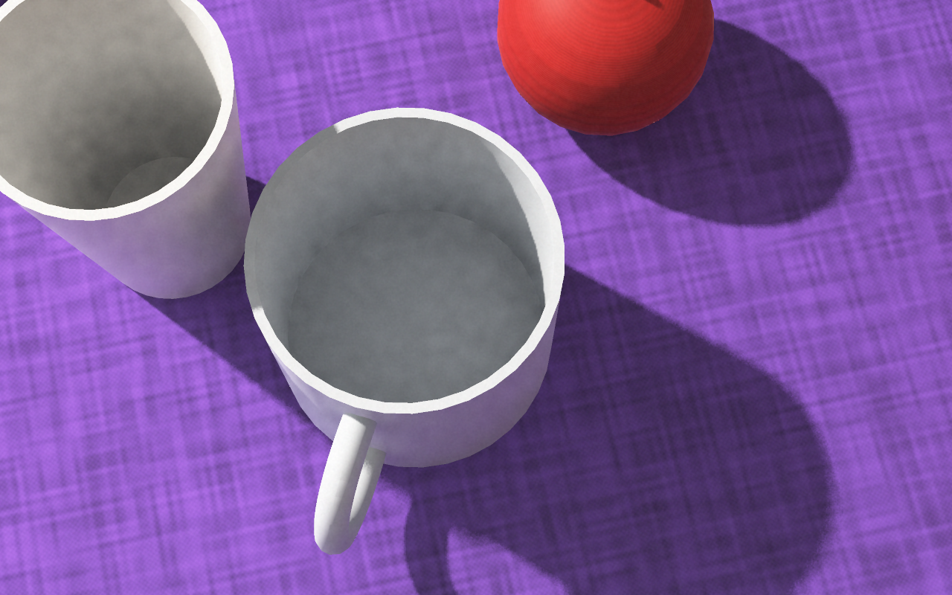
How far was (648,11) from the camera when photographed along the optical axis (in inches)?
19.25

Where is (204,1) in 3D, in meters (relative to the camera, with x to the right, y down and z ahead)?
(-0.096, -0.105, 0.560)

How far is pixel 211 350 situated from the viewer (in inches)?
20.67

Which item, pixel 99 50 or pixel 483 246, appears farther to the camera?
pixel 483 246

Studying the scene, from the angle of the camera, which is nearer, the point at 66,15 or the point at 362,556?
the point at 66,15

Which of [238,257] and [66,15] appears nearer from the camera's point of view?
[66,15]

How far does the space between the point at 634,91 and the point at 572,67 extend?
0.84 inches

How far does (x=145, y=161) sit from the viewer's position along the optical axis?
1.764 feet

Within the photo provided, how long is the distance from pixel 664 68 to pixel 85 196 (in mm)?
192

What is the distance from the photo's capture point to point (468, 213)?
52.6 cm

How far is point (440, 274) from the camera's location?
0.528 m

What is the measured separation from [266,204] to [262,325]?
1.41 inches

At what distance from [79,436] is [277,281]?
8.9 centimetres

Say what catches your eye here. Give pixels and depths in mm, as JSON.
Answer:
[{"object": "mug", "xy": [404, 294], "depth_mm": 526}]

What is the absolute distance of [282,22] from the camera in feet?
1.831

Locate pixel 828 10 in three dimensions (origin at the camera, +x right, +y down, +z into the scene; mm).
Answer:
(125, -102, 559)

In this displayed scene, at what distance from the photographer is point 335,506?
1.445ft

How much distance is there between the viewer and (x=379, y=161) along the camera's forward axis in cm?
48.8
